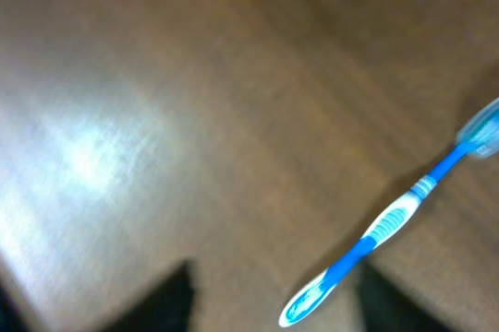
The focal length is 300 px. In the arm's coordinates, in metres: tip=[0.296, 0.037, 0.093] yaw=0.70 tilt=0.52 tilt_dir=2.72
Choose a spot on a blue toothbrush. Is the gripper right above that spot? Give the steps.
Blue toothbrush: at (497, 124)
Going straight down, the gripper lands at: (314, 220)
Error right in the picture: about 0.096 m
Error up in the picture: about 0.058 m
Picture right, in the arm's axes = (cos(yaw), sin(yaw)) = (cos(0.70), sin(0.70)) = (0.765, 0.644)
Picture up, in the arm's axes = (-sin(yaw), cos(yaw)) = (-0.644, 0.765)
Move = error right * picture right + error up * picture up = 0.096 * (0.765, 0.644) + 0.058 * (-0.644, 0.765) = (0.036, 0.106) m
Target = tip + move = (0.296, 0.037) + (0.036, 0.106) = (0.332, 0.143) m
Distance to move = sqrt(0.036^2 + 0.106^2) = 0.112 m
Lined up (within 0.02 m)? 0.112 >= 0.02, so no
